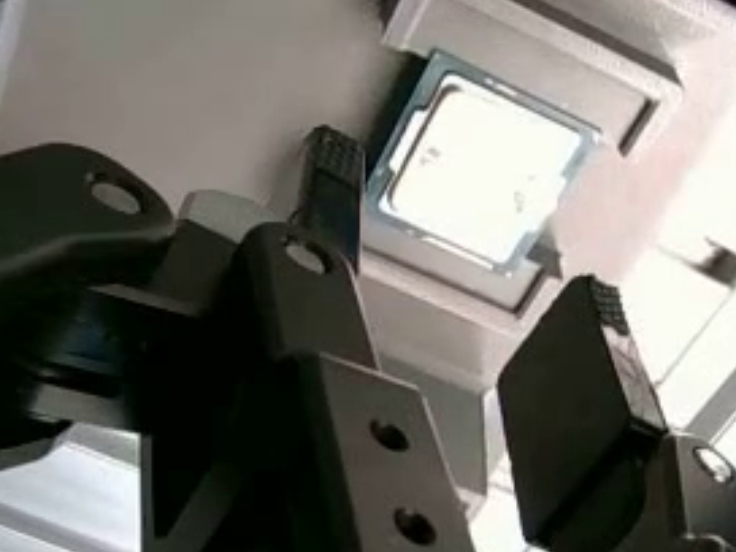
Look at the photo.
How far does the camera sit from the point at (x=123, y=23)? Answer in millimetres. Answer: I'd say 223 mm.
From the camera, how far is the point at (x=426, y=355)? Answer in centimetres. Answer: The point at (x=426, y=355) sits about 25.8 cm away.
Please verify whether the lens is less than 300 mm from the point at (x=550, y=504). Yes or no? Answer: yes
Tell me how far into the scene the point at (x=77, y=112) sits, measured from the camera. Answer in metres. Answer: I'd say 0.233 m.
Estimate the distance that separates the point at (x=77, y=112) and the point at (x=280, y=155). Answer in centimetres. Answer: Close to 4.4 cm.
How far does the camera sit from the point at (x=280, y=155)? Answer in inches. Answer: 9.3 in or so.
